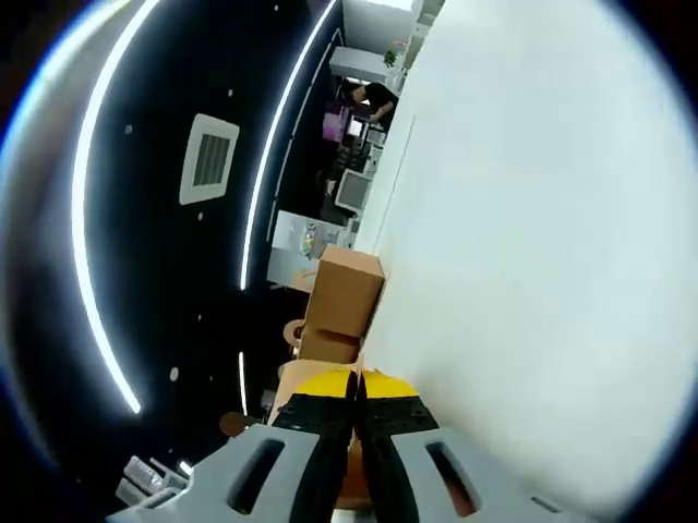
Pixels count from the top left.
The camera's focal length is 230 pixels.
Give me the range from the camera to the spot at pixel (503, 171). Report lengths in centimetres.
Depth: 9.4 centimeters.
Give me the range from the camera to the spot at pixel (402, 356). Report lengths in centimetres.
Depth: 16.5 centimeters.
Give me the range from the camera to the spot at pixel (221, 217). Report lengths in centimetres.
Depth: 275.3 centimeters.
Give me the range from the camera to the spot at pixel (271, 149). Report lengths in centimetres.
Depth: 385.1 centimeters.
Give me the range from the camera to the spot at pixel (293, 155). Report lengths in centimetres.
Depth: 496.1 centimeters.
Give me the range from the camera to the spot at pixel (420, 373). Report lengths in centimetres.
Depth: 12.9 centimeters.
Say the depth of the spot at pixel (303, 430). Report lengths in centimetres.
5.8 centimeters from the camera.
